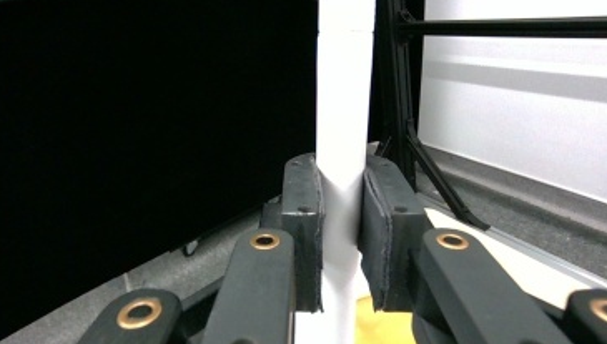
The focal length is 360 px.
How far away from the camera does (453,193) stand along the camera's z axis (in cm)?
126.4

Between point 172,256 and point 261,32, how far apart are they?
0.98 m

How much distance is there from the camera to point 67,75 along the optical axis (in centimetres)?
99.1

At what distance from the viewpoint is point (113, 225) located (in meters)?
1.24

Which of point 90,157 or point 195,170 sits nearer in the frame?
point 90,157

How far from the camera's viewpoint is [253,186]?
1505mm

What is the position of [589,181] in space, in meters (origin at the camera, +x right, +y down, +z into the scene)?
(0.954, 0.033, 1.188)

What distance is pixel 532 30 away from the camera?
854mm

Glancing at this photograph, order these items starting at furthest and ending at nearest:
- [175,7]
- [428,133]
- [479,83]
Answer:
[428,133]
[479,83]
[175,7]

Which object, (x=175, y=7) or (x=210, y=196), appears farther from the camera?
(x=210, y=196)

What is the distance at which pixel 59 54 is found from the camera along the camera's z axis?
96.0 centimetres

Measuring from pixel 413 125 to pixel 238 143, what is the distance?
656mm

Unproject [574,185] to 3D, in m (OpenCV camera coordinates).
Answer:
(0.938, 0.046, 1.234)

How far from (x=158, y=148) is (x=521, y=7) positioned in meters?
1.25

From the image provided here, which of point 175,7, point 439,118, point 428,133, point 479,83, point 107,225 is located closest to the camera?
point 175,7

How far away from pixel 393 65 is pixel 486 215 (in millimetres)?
688

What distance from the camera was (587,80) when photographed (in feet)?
3.47

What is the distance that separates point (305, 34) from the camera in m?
1.35

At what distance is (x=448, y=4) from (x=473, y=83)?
31.8 cm

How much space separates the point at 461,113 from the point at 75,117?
139.4 centimetres

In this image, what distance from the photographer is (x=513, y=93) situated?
1269 mm

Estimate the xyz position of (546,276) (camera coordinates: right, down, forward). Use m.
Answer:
(0.246, 0.106, 0.365)

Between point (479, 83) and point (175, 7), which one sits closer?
point (175, 7)
